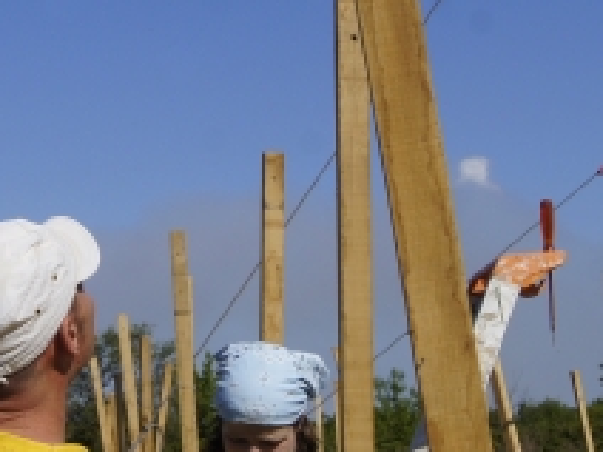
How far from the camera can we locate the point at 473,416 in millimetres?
2842

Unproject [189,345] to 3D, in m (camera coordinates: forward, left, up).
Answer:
(9.72, 0.56, -0.59)

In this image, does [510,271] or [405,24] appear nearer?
[405,24]

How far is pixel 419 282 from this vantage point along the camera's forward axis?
282cm

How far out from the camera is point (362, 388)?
468 cm

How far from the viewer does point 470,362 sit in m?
2.85

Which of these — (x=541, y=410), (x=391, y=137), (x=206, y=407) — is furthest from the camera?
(x=541, y=410)

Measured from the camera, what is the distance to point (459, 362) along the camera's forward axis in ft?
9.31

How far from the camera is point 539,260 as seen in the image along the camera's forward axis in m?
3.62

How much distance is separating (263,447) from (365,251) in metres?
0.83

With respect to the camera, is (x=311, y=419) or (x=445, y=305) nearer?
(x=445, y=305)

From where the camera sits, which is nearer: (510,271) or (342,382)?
(510,271)

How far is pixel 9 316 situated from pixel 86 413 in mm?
39543

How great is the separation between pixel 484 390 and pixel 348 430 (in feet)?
6.54

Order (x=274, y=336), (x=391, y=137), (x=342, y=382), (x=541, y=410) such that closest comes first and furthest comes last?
(x=391, y=137) < (x=342, y=382) < (x=274, y=336) < (x=541, y=410)

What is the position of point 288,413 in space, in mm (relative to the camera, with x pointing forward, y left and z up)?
(3877, 26, -369)

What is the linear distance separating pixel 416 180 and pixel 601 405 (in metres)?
46.2

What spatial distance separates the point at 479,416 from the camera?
2.85 meters

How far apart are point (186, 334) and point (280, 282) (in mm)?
3622

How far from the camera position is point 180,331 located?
9672 millimetres

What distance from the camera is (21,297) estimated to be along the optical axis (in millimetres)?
2245

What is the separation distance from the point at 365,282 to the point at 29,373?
234 cm

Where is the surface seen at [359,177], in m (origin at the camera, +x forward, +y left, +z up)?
(4.58, -0.13, 0.11)
